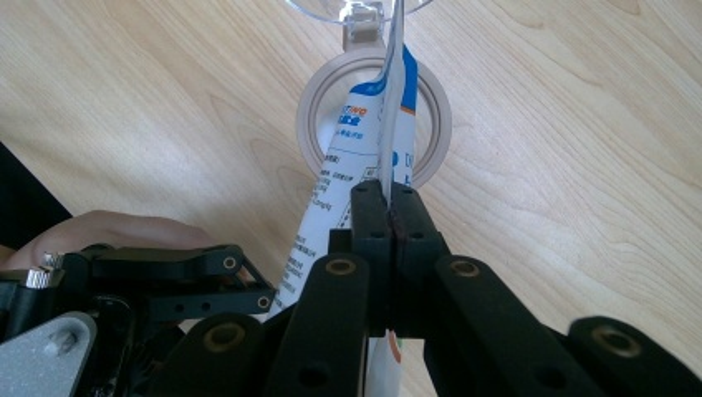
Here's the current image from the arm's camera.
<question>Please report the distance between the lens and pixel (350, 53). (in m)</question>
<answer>It's about 0.18 meters away.</answer>
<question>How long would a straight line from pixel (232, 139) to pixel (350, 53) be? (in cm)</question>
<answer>It comes to 13 centimeters.</answer>
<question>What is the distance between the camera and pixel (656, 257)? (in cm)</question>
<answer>Around 28 centimeters.</answer>
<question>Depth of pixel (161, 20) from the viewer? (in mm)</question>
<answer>274 millimeters, roughly.</answer>
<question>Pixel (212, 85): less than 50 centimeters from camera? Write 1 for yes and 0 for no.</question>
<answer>1</answer>
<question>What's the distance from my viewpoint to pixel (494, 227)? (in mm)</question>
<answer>I'd say 275 millimeters.</answer>
